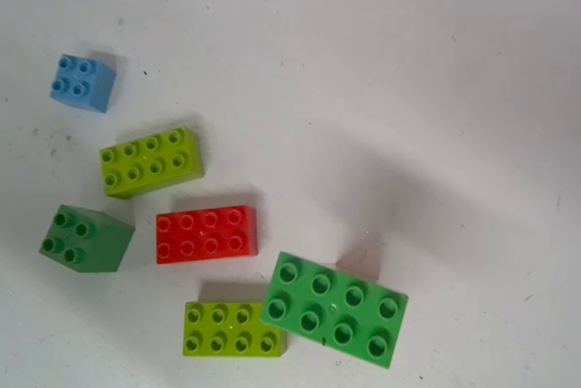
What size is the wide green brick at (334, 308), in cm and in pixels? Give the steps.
Actual size ≈ 6.3 cm
Edge pixels: (270, 285), (398, 332)
Apparent size = √((398 - 270)² + (332 - 285)²) = 136 px
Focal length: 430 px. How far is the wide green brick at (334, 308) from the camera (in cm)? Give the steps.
Depth = focal length · actual size / apparent size = 430 · 6.3 / 136 = 19.9 cm
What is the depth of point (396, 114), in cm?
31.3
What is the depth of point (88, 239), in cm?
27.7
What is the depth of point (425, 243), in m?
0.298
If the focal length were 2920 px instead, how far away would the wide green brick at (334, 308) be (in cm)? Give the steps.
Depth = focal length · actual size / apparent size = 2920 · 6.3 / 136 = 135.3 cm
